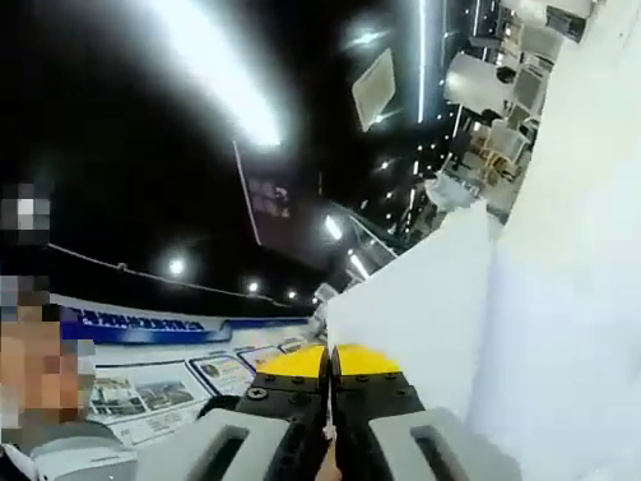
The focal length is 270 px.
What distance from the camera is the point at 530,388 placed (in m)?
0.134

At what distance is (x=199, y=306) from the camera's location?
9.823 feet

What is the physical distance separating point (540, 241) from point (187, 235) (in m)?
2.762

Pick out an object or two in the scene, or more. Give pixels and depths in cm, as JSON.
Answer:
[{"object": "wall posters", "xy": [162, 388], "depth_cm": 137.5}]

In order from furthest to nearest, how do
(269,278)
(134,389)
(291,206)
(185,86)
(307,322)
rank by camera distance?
(307,322)
(269,278)
(185,86)
(134,389)
(291,206)

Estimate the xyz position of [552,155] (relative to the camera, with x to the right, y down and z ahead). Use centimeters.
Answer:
(45.4, -16.0, 36.0)

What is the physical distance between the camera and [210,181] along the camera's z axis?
7.762 ft

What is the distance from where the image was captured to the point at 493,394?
18.2cm

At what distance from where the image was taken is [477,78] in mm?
4079

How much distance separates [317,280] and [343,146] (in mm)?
2579

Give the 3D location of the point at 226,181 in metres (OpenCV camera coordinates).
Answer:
(-0.933, -0.569, 2.497)

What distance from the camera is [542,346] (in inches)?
6.10

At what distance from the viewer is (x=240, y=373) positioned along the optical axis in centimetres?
227.0

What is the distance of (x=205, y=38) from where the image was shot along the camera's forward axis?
1311 millimetres

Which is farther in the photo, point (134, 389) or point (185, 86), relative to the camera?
point (185, 86)

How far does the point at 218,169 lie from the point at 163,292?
1.444 meters

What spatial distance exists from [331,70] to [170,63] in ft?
5.696

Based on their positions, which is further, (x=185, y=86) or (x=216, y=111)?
(x=216, y=111)
